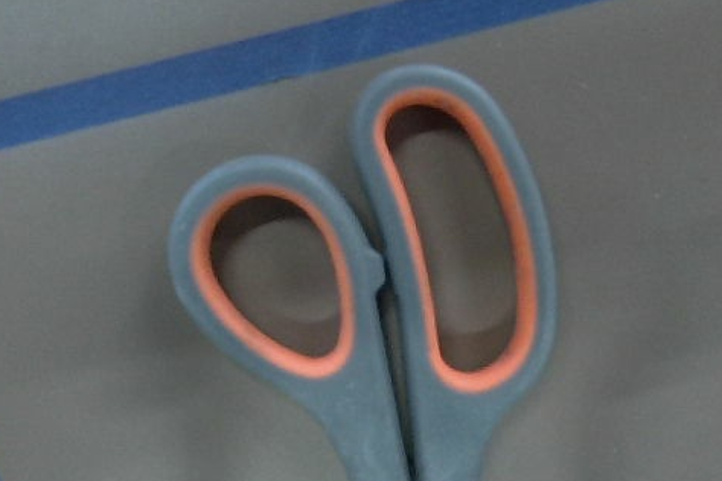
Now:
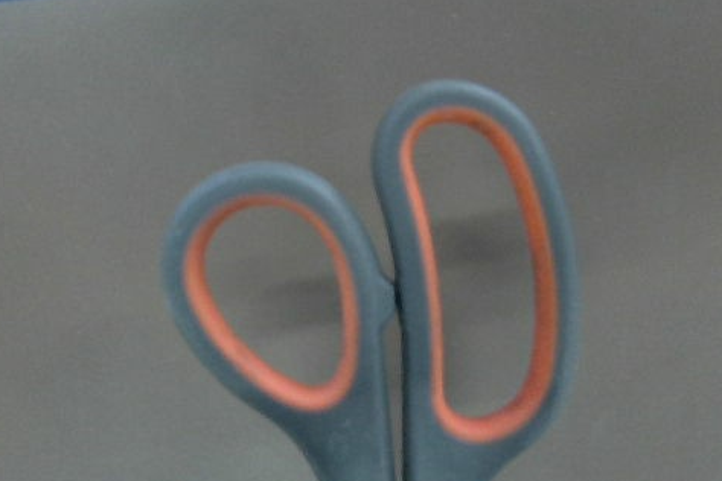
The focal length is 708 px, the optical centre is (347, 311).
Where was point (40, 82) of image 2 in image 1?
[135, 209]
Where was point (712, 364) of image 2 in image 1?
out of view
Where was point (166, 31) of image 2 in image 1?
[266, 138]
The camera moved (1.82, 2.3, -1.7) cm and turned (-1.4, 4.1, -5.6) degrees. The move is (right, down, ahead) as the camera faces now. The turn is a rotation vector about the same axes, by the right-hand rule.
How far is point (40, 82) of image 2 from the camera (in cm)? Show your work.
Same point in image 1: (135, 209)
Lens distortion: small
Corrected for the turn = (135, 209) rotated by (1.4, -4.1, 5.6) degrees = (90, 165)
Parallax in y = 165 - 82 = 83 px
Pixels from centre = 165 - 311 = -146 px
Depth = (focal length * move down - pixels from centre * move ahead) / parallax = (708 * 2.3 - (-146) * (-1.7)) / 83 = (1628.4 - 248.2) / 83 = 1380.2 / 83 = 16.6 cm
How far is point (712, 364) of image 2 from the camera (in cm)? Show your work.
Same point in image 1: out of view, so can't triangulate
Depth by eye ≈ 19.0 cm
